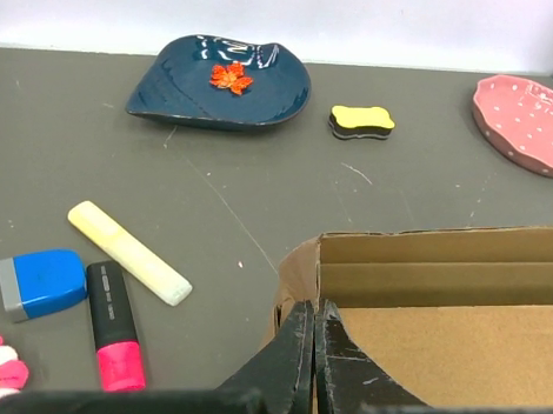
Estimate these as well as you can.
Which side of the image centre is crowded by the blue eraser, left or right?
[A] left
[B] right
[A] left
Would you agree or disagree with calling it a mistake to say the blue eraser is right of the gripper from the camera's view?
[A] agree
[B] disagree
[A] agree
